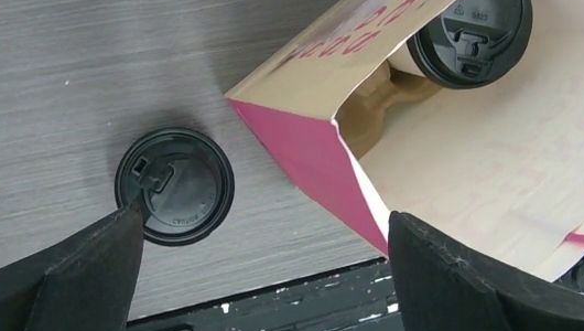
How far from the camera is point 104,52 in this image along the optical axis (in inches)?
14.83

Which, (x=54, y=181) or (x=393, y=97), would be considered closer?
(x=54, y=181)

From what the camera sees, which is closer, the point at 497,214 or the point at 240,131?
the point at 497,214

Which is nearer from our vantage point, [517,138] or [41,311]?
[41,311]

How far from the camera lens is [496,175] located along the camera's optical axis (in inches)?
11.01

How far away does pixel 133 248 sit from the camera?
0.456 ft

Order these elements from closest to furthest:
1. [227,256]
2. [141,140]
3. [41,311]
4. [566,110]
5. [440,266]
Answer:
[41,311]
[440,266]
[566,110]
[141,140]
[227,256]

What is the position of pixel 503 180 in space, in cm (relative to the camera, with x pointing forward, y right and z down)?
(27.4, 11.9, 0.8)

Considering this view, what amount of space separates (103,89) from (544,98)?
0.325 meters

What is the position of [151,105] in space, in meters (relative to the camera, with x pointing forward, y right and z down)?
(0.396, -0.118, -0.051)

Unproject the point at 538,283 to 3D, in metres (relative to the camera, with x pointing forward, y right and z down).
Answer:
(0.089, 0.045, 0.022)

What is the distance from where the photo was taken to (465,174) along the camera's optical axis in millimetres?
299

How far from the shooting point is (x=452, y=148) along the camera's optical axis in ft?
1.096

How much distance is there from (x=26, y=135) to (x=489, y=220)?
0.342 meters

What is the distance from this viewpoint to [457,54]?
334 mm

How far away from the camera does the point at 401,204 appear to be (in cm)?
31.8

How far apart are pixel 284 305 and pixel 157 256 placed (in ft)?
0.442

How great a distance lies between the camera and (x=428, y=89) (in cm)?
41.7

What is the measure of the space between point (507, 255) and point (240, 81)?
25.9 cm

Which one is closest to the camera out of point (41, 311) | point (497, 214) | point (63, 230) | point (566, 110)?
point (41, 311)

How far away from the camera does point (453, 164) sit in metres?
0.317

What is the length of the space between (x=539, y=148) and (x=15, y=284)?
0.272 m

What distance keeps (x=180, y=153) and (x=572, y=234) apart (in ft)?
0.890
